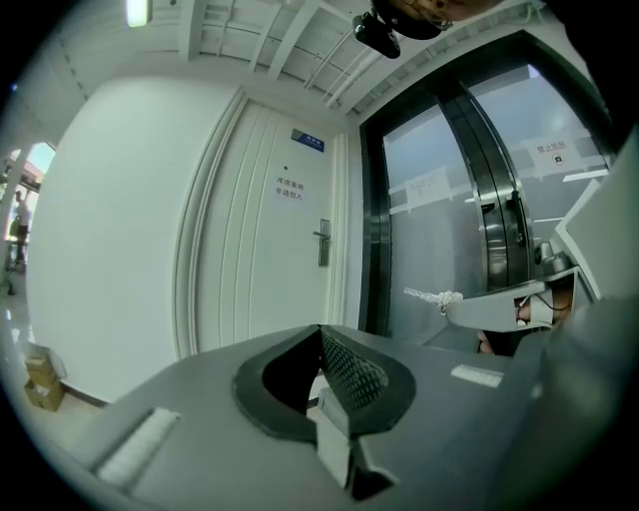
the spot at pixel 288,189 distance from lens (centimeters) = 91
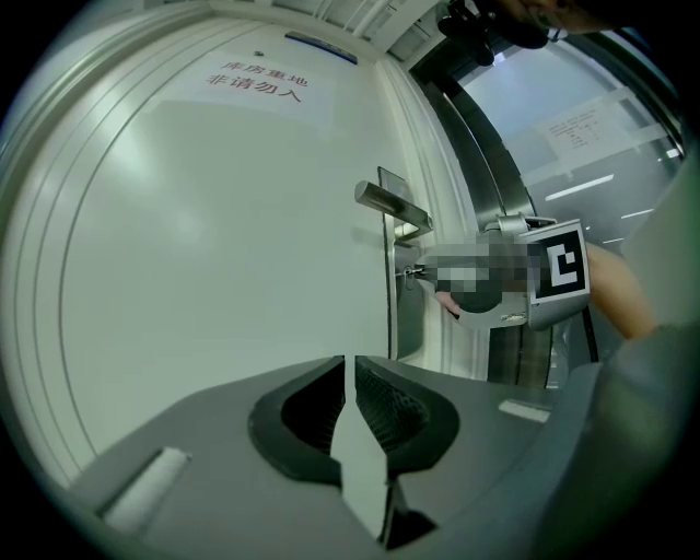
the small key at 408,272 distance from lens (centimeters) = 25
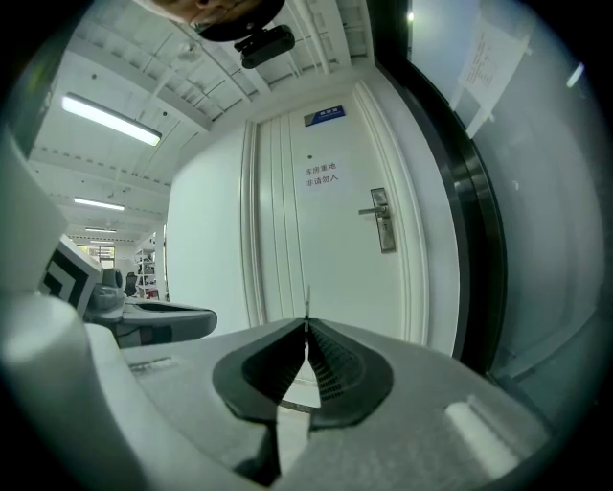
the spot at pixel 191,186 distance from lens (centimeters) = 120
